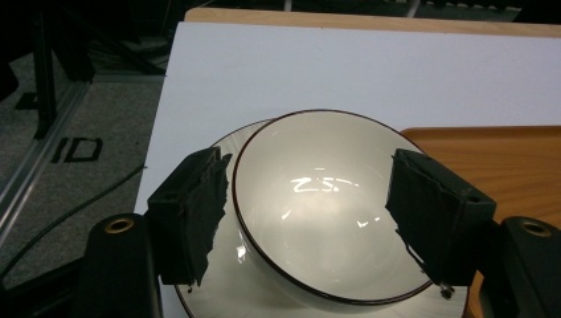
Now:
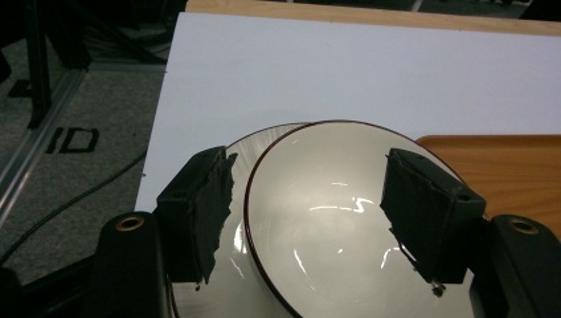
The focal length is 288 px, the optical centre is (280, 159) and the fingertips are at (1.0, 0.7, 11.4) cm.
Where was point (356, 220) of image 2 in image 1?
[341, 203]
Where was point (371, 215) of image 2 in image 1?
[357, 198]
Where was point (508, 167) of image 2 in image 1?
[489, 156]
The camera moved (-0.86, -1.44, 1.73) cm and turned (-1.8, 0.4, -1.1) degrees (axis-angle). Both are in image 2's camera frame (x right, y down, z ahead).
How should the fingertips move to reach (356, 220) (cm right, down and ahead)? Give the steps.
Same point in image 1: (341, 203)
Lens distortion: small
With the camera's turn undone = (341, 203) rotated by (1.8, -0.4, 1.1) degrees = (338, 195)
Parallax in y = 195 - 220 = -25 px
Pixels from centre = 195 - 159 = 36 px
Depth = (focal length × move down - pixels from centre × move ahead) / parallax = (288 × (-1.44) - 36 × 1.73) / (-25) = (-414.72 - 62.28) / (-25) = -477 / (-25) = 19.1 cm
Right of the camera = (x - centre x) × depth / focal length = (356 - 280) × 19.1 / 288 = 5.0 cm
Down from the camera = (y - centre y) × depth / focal length = (220 - 159) × 19.1 / 288 = 4.0 cm
From the fingertips = (right, down, depth) - fingertips = (5.0, 4.0, 19.1) - (1.0, 0.7, 11.4) = (4.0, 3.3, 7.7) cm
Is that point where the fingertips would close? no
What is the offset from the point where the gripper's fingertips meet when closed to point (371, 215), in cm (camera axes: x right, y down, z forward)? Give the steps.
Same point in image 1: (357, 198)
Lens distortion: small
With the camera's turn undone = (357, 198) rotated by (1.8, -0.4, 1.1) degrees = (354, 190)
Parallax in y = 190 - 215 = -25 px
Pixels from centre = 190 - 159 = 31 px
Depth = (focal length × move down - pixels from centre × move ahead) / parallax = (288 × (-1.44) - 31 × 1.73) / (-25) = (-414.72 - 53.63) / (-25) = -468.35 / (-25) = 18.7 cm
Right of the camera = (x - centre x) × depth / focal length = (371 - 280) × 18.7 / 288 = 5.9 cm
Down from the camera = (y - centre y) × depth / focal length = (215 - 159) × 18.7 / 288 = 3.6 cm
From the fingertips = (right, down, depth) - fingertips = (5.9, 3.6, 18.7) - (1.0, 0.7, 11.4) = (4.9, 2.9, 7.3) cm
Is that point where the fingertips would close? no
